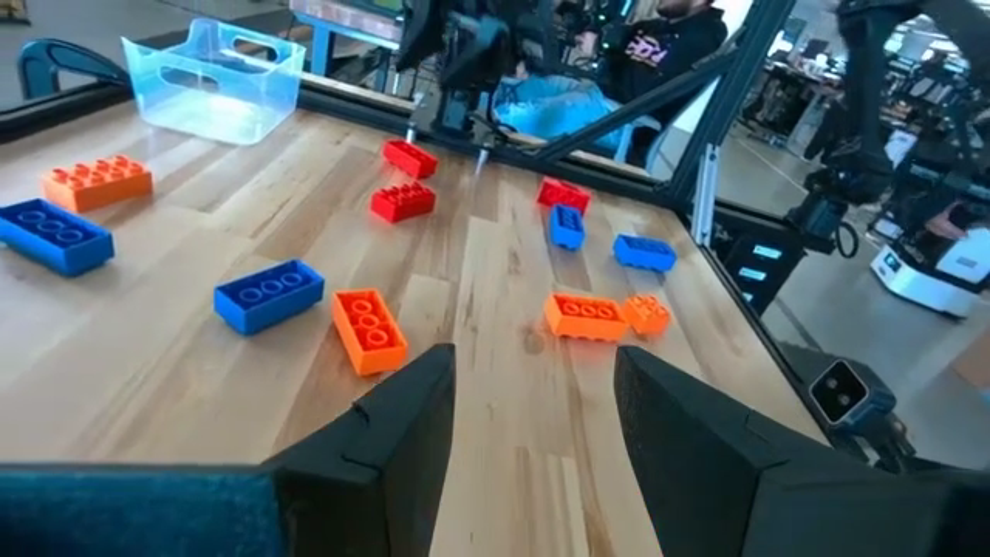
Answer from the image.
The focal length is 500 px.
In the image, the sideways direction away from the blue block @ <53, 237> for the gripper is right.
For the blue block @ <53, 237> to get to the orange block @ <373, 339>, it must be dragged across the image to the right.
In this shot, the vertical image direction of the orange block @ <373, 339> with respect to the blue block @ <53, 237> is down.
